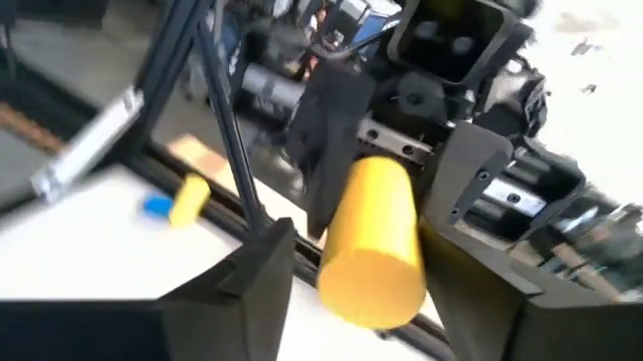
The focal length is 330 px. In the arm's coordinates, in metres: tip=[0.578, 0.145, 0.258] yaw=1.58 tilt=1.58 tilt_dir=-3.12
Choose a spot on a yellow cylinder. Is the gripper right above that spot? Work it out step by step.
Yellow cylinder: pixel (372, 282)
Spot straight below the gripper: (352, 234)
Gap right in the image ≈ 0.003 m
Gap up in the image ≈ -0.025 m
Image right, in the arm's axes = (cos(yaw), sin(yaw)) = (cos(1.58), sin(1.58)) = (-0.009, 1.000)
Image up, in the arm's axes = (-sin(yaw), cos(yaw)) = (-1.000, -0.009)
Move = gap right · image right + gap up · image up = 0.003 · (-0.009, 1.000) + (-0.025) · (-1.000, -0.009) = (0.025, 0.003) m
New position = tip + move = (0.578, 0.145) + (0.025, 0.003) = (0.603, 0.148) m
Distance to move = √(0.025² + 0.003²) = 0.025 m
Lined up (within 0.02 m)? 0.025 ≥ 0.02, so no
